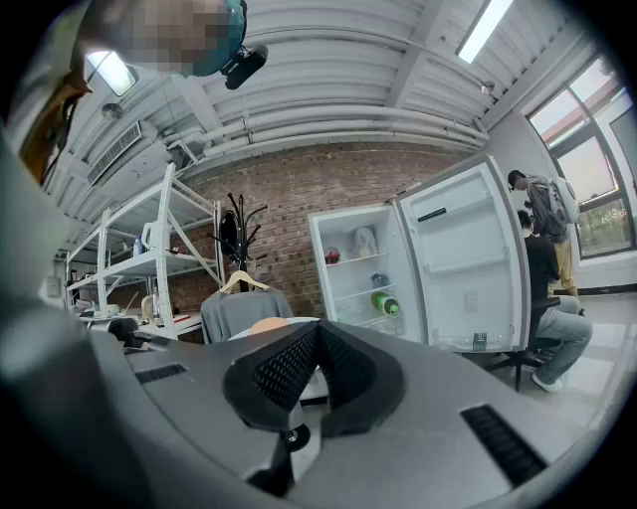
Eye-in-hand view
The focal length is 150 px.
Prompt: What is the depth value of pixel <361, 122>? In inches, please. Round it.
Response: around 47 inches

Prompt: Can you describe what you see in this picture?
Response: A wide fisheye view past a dark gripper shows a room with a brick wall, white metal shelves, a garment on a hanger, an open fridge holding a few items, and people near a window on the right.

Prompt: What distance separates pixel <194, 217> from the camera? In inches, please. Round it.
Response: around 45 inches

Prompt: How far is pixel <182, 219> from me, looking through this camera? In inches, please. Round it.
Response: around 43 inches

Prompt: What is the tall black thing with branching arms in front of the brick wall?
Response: It looks like a coat rack.

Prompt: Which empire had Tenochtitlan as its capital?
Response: The Aztec Empire

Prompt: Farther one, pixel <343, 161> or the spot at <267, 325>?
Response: pixel <343, 161>

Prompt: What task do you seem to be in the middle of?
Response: I seem to be putting something into or taking something out of a small open fridge.

